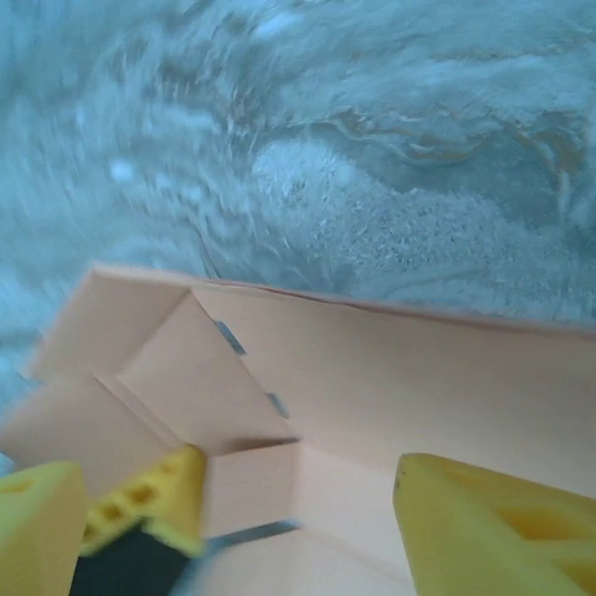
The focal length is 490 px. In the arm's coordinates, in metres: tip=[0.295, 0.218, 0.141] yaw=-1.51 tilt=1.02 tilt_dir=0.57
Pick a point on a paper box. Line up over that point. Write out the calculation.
Paper box: pixel (302, 391)
Going straight down, the gripper lands at: (444, 486)
Offset right in the picture ≈ -0.026 m
Offset up in the picture ≈ 0.033 m
Picture right, in the arm's axes = (cos(yaw), sin(yaw)) = (cos(-1.51), sin(-1.51)) = (0.061, -0.998)
Picture up, in the arm's axes = (-sin(yaw), cos(yaw)) = (0.998, 0.061)
Move = offset right * picture right + offset up * picture up = -0.026 * (0.061, -0.998) + 0.033 * (0.998, 0.061) = (0.031, 0.028) m
Target = tip + move = (0.295, 0.218) + (0.031, 0.028) = (0.326, 0.246) m
Length of the move = sqrt(0.031^2 + 0.028^2) = 0.042 m
Lined up before the move (within 0.02 m)? 0.042 >= 0.02, so no
